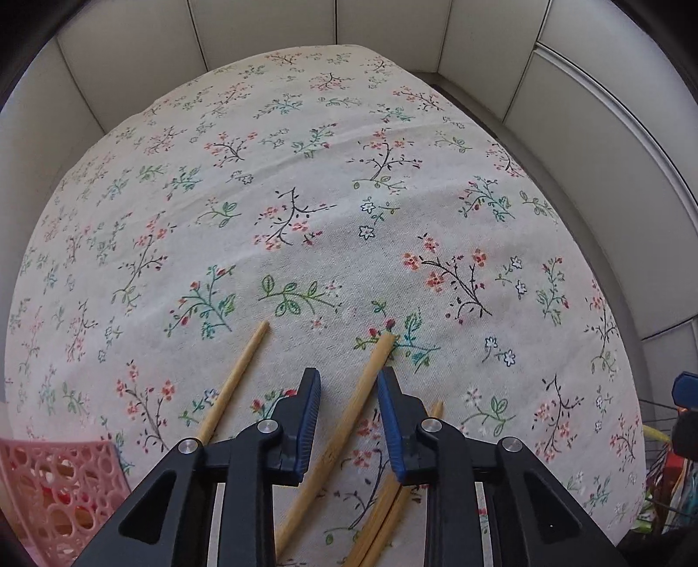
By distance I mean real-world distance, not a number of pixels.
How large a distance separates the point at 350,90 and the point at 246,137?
0.426ft

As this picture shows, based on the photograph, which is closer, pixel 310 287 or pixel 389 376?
pixel 389 376

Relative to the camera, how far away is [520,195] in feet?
0.569

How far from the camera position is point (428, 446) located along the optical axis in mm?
72

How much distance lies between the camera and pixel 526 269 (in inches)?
6.02

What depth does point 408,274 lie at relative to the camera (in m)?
0.150

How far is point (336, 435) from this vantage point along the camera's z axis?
12.0 cm

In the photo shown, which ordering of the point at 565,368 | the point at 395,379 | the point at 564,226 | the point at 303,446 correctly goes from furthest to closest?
the point at 564,226 → the point at 565,368 → the point at 395,379 → the point at 303,446

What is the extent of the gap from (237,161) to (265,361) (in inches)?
6.56

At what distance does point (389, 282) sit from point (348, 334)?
0.121 ft

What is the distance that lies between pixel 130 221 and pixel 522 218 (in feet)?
1.065

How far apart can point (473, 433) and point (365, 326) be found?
84 mm

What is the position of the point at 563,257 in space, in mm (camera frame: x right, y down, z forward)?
(163, -37, 156)

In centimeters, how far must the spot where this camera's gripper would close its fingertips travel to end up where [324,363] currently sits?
1.5

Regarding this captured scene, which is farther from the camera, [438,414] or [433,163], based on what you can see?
[433,163]

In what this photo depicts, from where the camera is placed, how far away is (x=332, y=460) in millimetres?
116

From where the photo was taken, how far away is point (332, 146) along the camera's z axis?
189 millimetres

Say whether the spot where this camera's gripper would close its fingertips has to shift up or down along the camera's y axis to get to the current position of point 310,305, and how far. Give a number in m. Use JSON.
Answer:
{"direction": "up", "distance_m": 0.035}

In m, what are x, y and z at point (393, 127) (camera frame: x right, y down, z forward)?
(0.038, -0.159, 0.199)

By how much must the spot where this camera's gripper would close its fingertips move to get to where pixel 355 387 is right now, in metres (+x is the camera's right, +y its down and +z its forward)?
(0.003, 0.006, 0.000)

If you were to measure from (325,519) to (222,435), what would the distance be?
0.070 metres

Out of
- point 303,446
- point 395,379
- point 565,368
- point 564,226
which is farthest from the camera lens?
point 564,226

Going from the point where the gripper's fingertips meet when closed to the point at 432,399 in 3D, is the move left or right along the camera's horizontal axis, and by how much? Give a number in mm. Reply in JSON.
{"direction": "right", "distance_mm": 43}

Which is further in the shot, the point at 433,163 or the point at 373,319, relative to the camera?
the point at 433,163

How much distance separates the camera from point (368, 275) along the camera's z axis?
149 mm

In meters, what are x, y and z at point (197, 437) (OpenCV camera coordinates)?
(-0.082, 0.071, 0.115)

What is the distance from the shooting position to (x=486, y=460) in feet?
0.209
